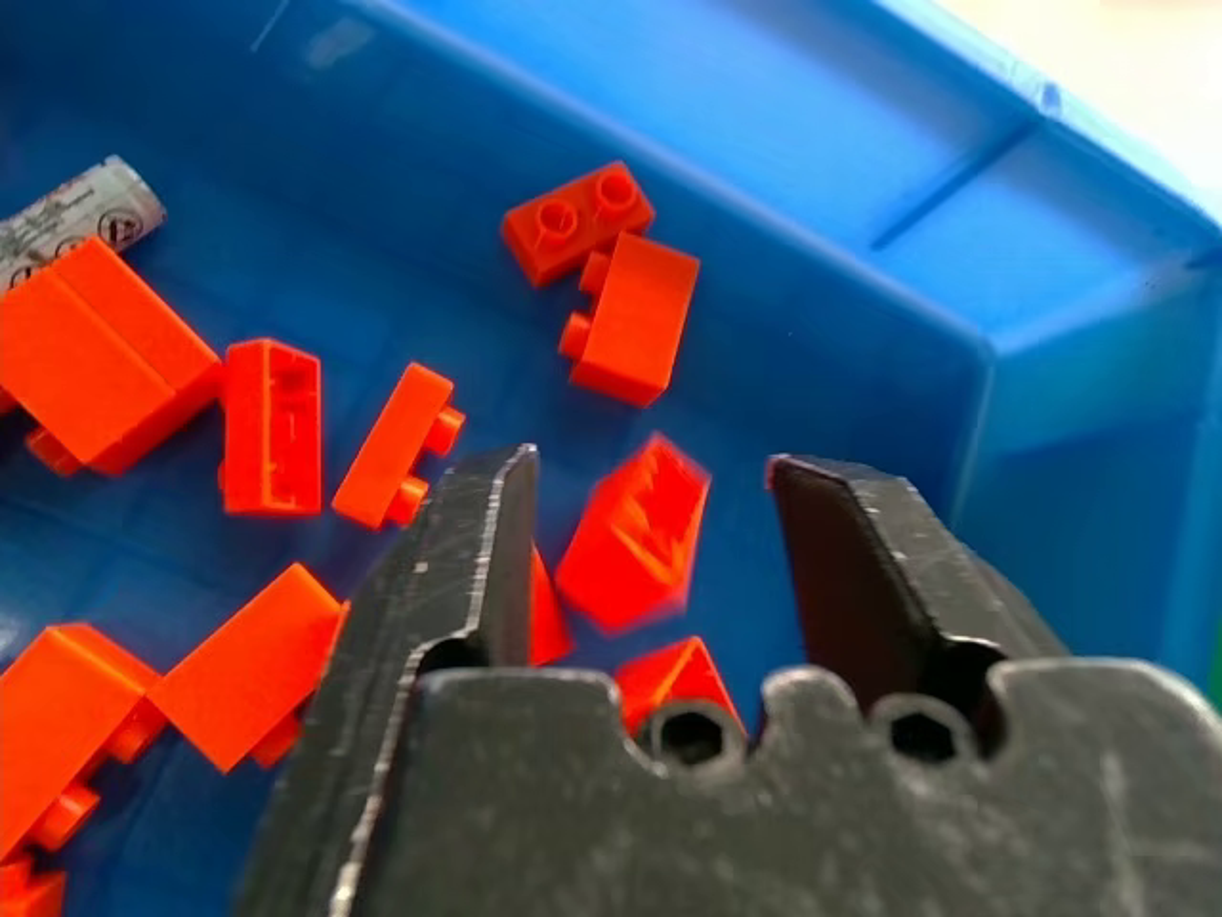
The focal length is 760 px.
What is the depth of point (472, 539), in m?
0.07
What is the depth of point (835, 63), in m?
0.15
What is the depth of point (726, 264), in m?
0.19
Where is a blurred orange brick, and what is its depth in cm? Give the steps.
Location: (640, 533)
Edges: (602, 627), (681, 453)
Size in pixels = √((681 − 602)² + (627 − 453)²) = 191 px
Physical size ≈ 4.0 cm
Depth = focal length × physical size / size in pixels = 760 × 4.0 / 191 = 15.9 cm
